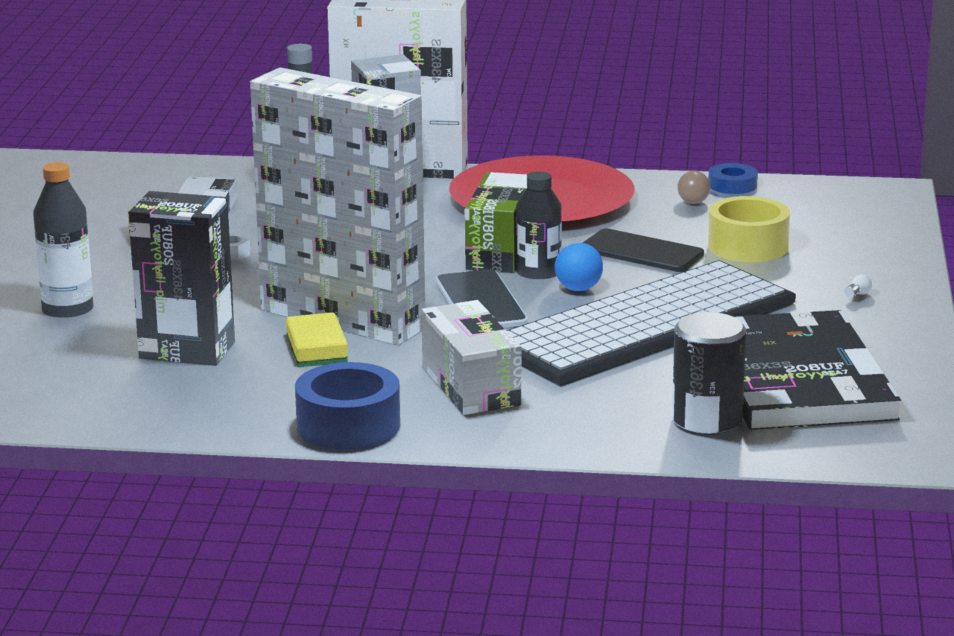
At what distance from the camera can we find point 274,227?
272.7cm

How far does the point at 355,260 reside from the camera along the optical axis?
268.0cm

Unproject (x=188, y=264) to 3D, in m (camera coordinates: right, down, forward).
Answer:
(-0.313, -0.059, 2.602)

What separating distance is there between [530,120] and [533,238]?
2.722 meters

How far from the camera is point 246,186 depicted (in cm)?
315.3

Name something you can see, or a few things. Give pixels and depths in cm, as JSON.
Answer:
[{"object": "ball", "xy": [694, 187], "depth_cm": 305.8}, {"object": "bulb", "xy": [858, 286], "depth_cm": 279.5}]

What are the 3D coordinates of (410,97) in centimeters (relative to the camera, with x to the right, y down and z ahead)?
(-7.3, -24.1, 261.3)

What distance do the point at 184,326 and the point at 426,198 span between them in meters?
0.564

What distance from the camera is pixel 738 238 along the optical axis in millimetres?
2896

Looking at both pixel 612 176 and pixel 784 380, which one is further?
pixel 612 176

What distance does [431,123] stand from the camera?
10.321ft

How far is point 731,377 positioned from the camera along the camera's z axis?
2.458 m

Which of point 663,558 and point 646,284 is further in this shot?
point 663,558

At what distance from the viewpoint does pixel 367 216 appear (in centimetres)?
264.9

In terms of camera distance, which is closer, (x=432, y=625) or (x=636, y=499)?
(x=432, y=625)

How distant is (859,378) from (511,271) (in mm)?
506

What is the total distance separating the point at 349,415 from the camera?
2.444 m

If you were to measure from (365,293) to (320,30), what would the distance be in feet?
11.764
